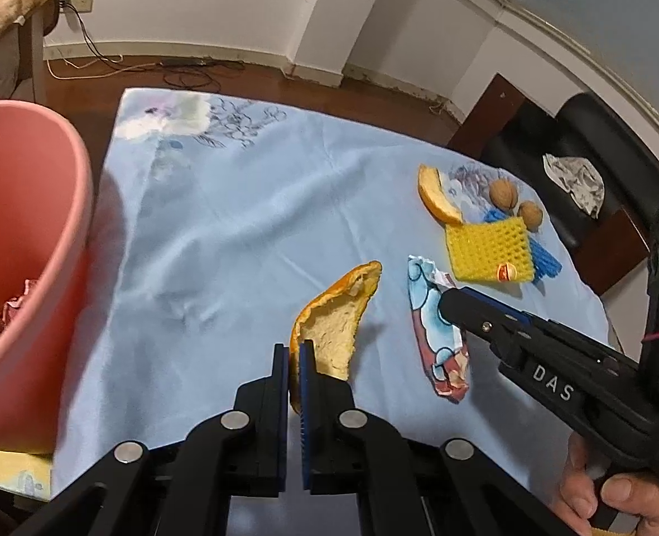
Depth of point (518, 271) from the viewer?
~10.4in
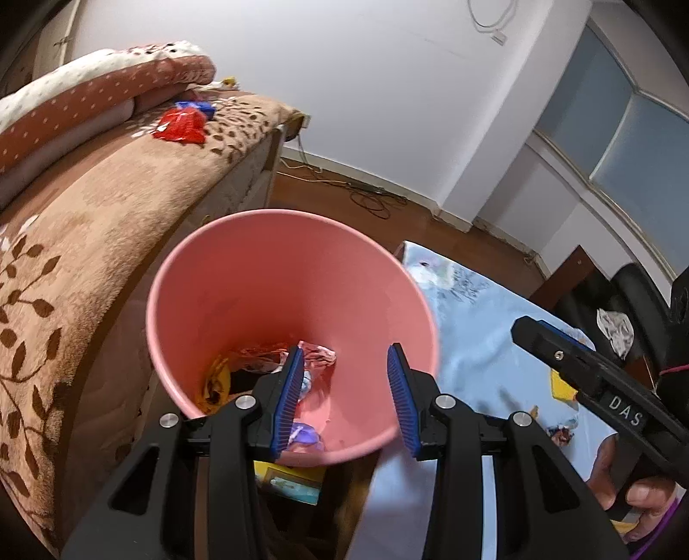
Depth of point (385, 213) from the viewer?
~59.0in
